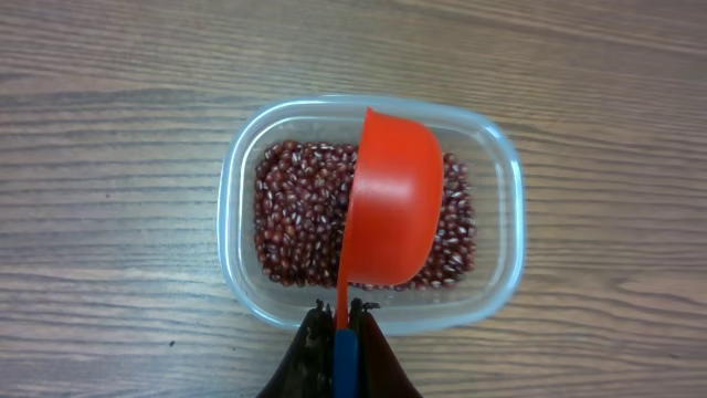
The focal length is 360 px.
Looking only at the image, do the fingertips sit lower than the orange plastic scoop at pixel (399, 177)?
yes
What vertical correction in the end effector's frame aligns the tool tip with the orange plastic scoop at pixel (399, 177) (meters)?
up: 0.028 m
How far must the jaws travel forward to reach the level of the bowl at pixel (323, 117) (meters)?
0.116 m
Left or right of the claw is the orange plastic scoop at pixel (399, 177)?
right
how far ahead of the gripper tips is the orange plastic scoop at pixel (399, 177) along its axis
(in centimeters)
4.0 cm
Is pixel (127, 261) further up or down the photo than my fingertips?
up
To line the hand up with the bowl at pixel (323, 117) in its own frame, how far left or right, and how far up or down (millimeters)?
left: 15 mm / up: 31 mm
